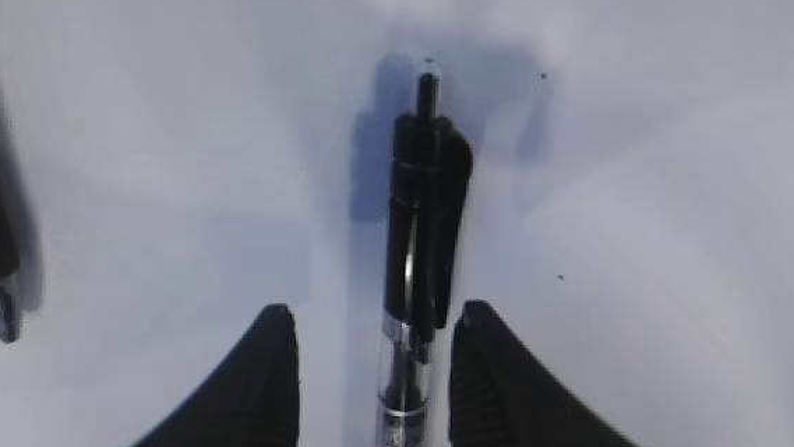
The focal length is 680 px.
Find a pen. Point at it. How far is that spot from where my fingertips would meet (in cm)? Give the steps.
Where the fingertips would meet: pixel (371, 324), depth: about 12.1 cm
Pen: pixel (433, 157), depth: about 13.1 cm
Forward = object depth - fingertip depth = 13.1 - 12.1 = 1.0 cm
Right of the fingertips: about 1.2 cm
Down from the fingertips: about -3.0 cm
Straight-line distance = sqrt(forward^2 + right^2 + down^2) = sqrt(1.0^2 + 1.2^2 + (-3.0)^2) = 3.4 cm
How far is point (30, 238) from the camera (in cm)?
14.4
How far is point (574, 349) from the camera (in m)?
0.163
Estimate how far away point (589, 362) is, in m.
0.164
